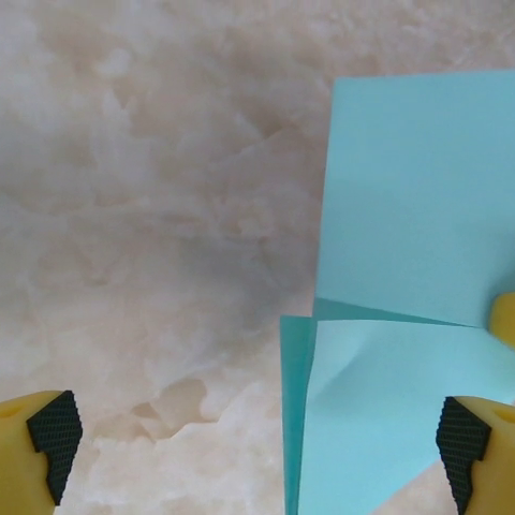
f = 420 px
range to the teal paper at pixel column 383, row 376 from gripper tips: 2.9 in.
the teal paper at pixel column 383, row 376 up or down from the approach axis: Down.
